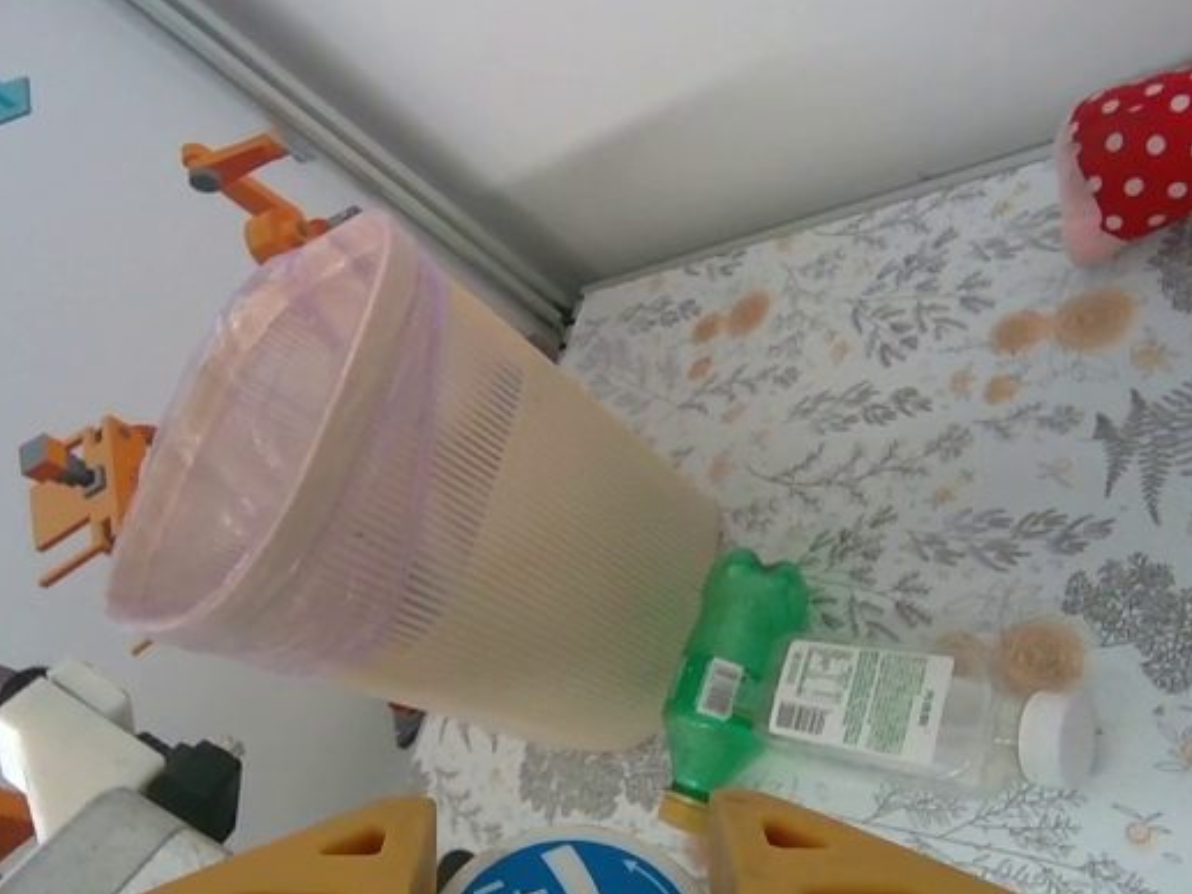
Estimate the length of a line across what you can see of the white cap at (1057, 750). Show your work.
True size ≈ 3.8 cm
Edges: (1055, 785), (1061, 693)
Size in the image = √((1061 - 1055)² + (785 - 693)²) = 92 px
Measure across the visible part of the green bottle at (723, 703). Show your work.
True size ≈ 15.2 cm
Edges: (682, 828), (769, 567)
Size in the image = √((769 - 682)² + (828 - 567)²) = 275 px
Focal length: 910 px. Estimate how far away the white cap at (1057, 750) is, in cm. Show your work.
Depth = focal length × true size / size in the image = 910 × 3.8 / 92 = 37.6 cm
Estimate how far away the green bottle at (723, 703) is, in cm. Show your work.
Depth = focal length × true size / size in the image = 910 × 15.2 / 275 = 50.3 cm
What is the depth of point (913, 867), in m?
0.07
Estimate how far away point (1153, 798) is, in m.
0.38
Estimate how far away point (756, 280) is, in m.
0.72
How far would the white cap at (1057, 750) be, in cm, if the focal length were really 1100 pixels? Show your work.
Depth = focal length × true size / size in the image = 1100 × 3.8 / 92 = 45.4 cm
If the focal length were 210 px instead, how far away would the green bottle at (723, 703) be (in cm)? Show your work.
Depth = focal length × true size / size in the image = 210 × 15.2 / 275 = 11.6 cm
